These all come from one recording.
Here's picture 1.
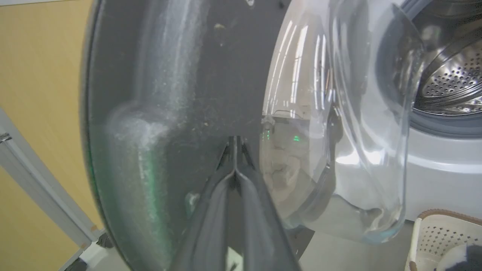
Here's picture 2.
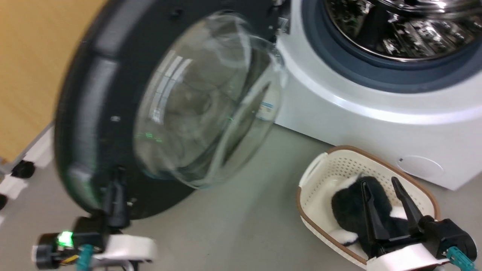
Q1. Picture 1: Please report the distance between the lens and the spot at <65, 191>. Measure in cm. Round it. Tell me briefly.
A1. It's roughly 45 centimetres from the lens.

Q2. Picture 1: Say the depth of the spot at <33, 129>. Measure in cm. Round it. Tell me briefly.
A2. About 40 centimetres from the camera.

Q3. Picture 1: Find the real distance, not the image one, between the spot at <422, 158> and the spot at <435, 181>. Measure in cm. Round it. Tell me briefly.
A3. About 7 centimetres.

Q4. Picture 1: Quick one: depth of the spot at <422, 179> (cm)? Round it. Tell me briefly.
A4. I'd estimate 43 centimetres.

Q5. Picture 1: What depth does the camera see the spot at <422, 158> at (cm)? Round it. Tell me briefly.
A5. The spot at <422, 158> sits about 43 centimetres away.

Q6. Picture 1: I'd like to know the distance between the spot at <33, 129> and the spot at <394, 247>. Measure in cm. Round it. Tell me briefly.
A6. Close to 96 centimetres.

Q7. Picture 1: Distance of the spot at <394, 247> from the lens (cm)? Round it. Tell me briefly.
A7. Approximately 48 centimetres.

